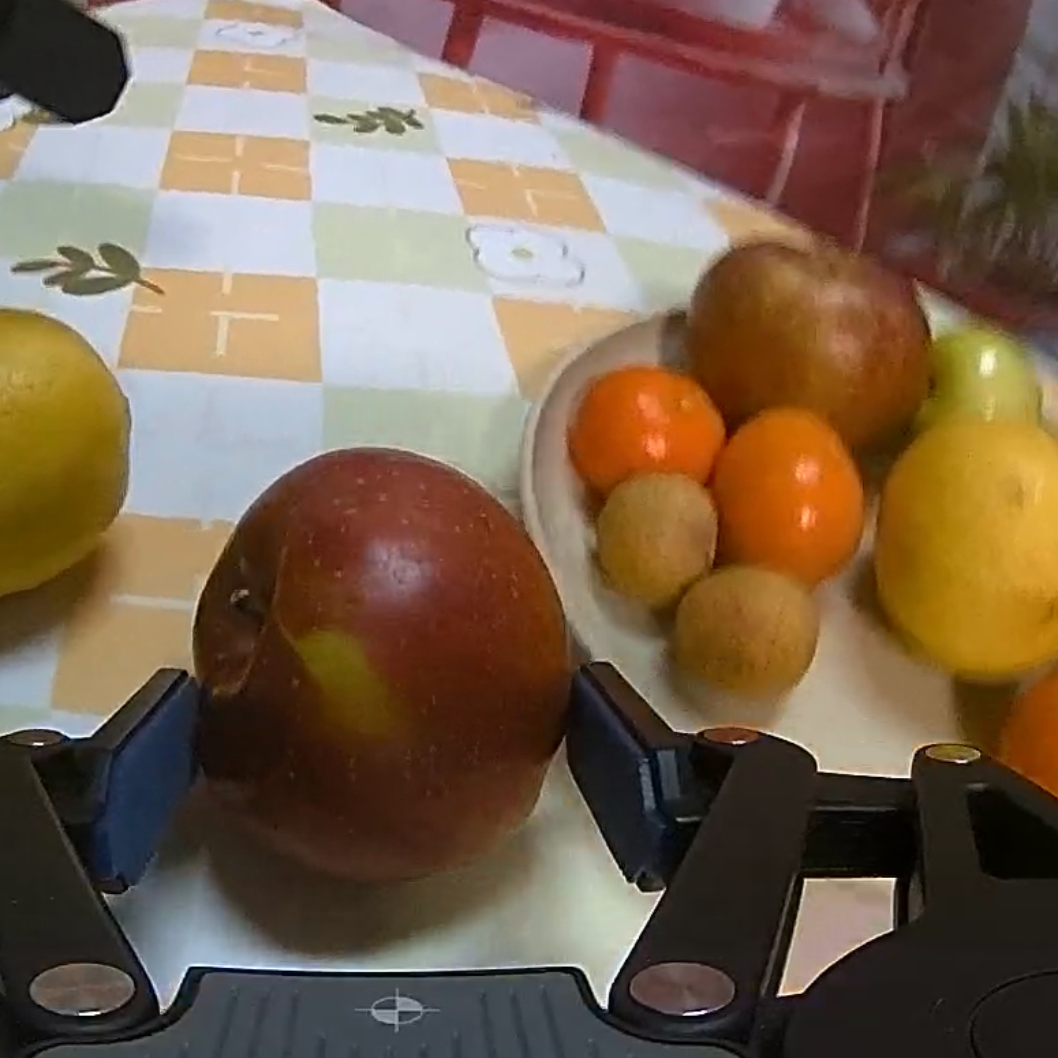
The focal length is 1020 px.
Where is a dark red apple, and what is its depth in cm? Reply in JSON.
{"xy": [381, 634], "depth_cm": 12.0}
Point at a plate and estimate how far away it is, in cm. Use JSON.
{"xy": [867, 702], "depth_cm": 20.2}
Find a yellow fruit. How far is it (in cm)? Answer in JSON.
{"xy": [989, 548], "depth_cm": 17.8}
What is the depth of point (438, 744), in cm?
12.0
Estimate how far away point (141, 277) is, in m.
0.303
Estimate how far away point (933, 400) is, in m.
0.244
